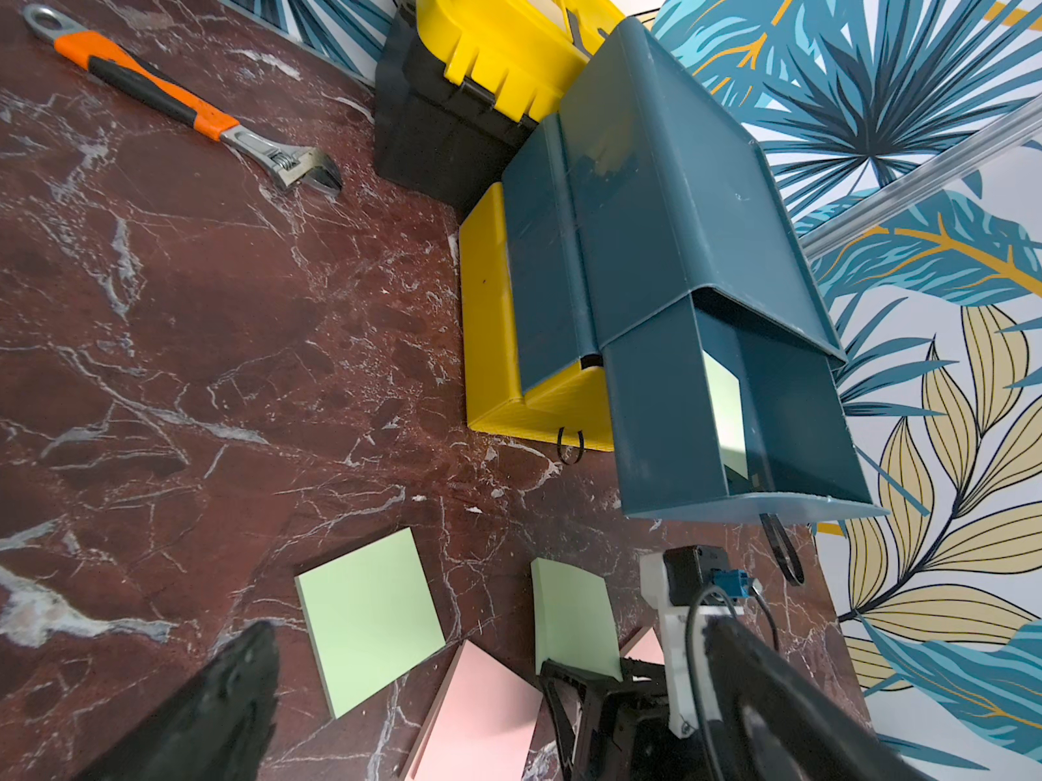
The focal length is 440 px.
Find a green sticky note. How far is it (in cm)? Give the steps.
Position in the image: (370, 614)
Endpoints: (311, 641), (433, 604)
Span in pixels = √((433 − 311)² + (641 − 604)²) = 127 px
True span ≈ 7.9 cm
Distance = focal length × true span / span in pixels = 440 × 7.9 / 127 = 27.4 cm
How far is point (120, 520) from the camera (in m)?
0.230
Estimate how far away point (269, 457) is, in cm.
28.3
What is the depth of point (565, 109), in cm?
32.8
